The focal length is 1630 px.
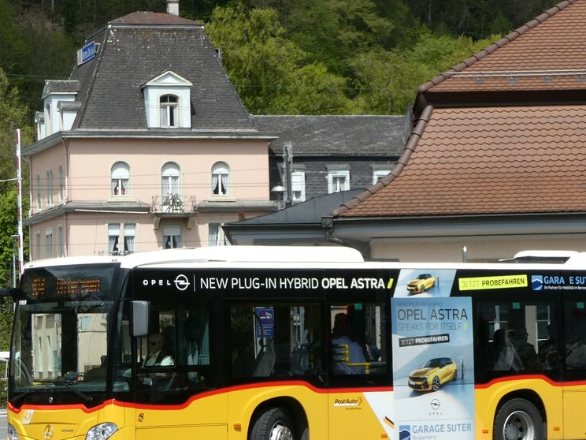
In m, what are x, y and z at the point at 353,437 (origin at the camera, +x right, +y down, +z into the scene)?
(0.71, 2.57, 19.20)

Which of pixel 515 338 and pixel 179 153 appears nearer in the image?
pixel 515 338

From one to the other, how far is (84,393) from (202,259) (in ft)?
6.67

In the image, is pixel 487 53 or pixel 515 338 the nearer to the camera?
pixel 515 338

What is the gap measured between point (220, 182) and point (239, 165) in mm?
1191

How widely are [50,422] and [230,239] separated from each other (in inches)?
1093

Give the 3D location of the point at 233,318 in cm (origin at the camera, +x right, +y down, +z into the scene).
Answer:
(-68, 113, 1869)

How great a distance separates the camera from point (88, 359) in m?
18.3

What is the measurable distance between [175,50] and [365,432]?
6102 centimetres

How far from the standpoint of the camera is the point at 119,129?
75464 millimetres

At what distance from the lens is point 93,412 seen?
711 inches

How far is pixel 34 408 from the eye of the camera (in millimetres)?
18541

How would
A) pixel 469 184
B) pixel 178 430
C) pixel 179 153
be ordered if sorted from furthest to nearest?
pixel 179 153 → pixel 469 184 → pixel 178 430

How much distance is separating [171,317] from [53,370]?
1.48m

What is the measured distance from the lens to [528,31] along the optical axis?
34157 mm

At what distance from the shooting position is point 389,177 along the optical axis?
31.2 meters

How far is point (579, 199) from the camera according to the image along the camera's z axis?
30.1m

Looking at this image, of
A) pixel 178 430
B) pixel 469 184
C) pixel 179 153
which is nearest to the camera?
pixel 178 430

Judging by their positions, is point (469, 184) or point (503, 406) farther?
point (469, 184)

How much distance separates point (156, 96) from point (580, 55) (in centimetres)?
4568

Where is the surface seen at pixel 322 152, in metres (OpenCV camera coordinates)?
(1.40, -3.19, 77.08)

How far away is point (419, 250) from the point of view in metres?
30.9

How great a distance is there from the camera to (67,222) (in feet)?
247
